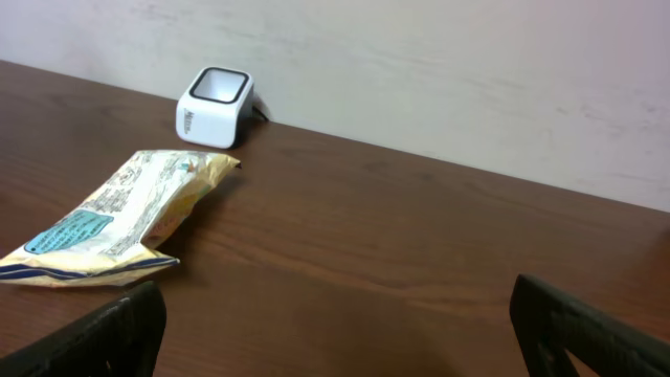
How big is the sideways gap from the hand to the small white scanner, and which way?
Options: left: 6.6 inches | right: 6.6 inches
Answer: left: 6.6 inches
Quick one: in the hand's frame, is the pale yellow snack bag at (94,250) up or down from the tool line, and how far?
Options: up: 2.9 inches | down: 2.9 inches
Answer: down: 2.9 inches
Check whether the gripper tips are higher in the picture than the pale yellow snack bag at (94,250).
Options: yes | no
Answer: no
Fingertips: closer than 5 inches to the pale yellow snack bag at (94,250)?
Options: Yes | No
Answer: No
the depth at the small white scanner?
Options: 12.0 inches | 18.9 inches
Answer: 18.9 inches
